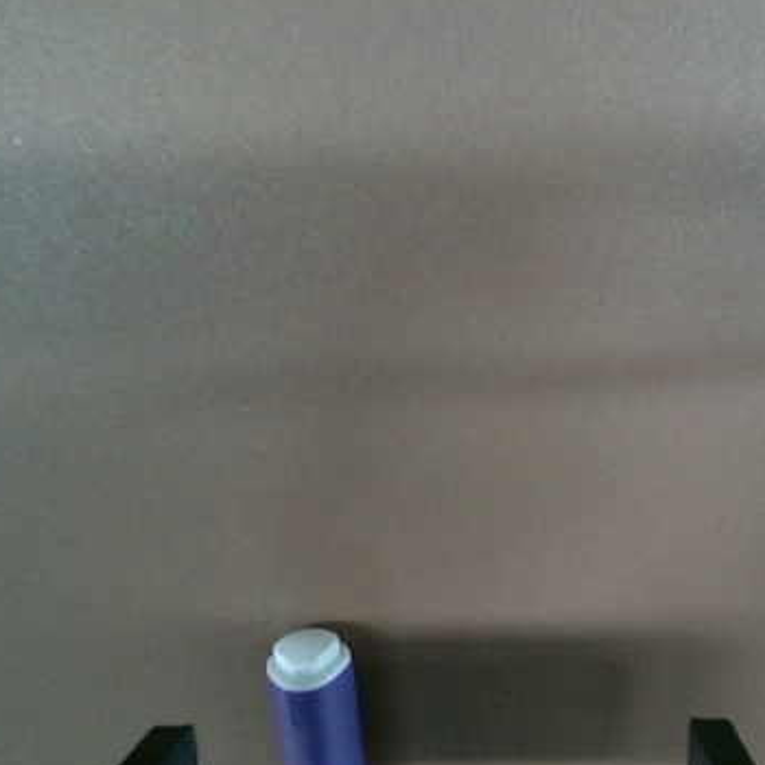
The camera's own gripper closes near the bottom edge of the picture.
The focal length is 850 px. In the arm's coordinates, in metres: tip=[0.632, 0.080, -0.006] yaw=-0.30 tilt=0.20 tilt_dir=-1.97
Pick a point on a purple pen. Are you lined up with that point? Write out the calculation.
Purple pen: pixel (311, 663)
Where the gripper would land: (449, 728)
Offset right in the picture ≈ -0.025 m
Offset up in the picture ≈ 0.019 m
Picture right, in the arm's axes = (cos(yaw), sin(yaw)) = (cos(-0.30), sin(-0.30)) = (0.955, -0.296)
Picture up, in the arm's axes = (-sin(yaw), cos(yaw)) = (0.296, 0.955)
Move = offset right * picture right + offset up * picture up = -0.025 * (0.955, -0.296) + 0.019 * (0.296, 0.955) = (-0.018, 0.026) m
Target = tip + move = (0.632, 0.080) + (-0.018, 0.026) = (0.614, 0.106) m
Length of the move = sqrt((-0.018)^2 + 0.026^2) = 0.032 m
Lined up (within 0.02 m)? 0.032 >= 0.02, so no
